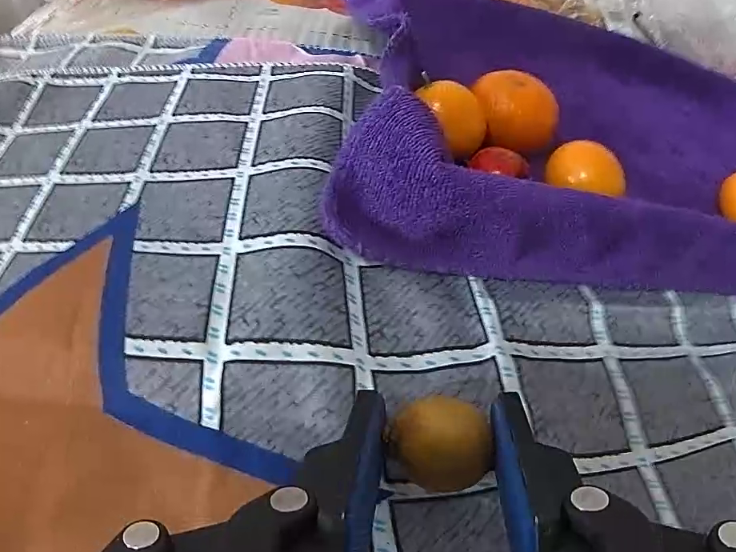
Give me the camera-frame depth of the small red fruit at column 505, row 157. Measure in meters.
roughly 0.176 m
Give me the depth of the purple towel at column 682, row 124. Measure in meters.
roughly 0.299 m
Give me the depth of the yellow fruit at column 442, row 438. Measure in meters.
roughly 0.108 m
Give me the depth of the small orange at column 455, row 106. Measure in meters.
roughly 0.179 m
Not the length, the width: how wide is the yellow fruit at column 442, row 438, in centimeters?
roughly 2.2 cm
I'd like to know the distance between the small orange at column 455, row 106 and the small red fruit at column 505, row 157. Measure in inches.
roughly 1.1 in
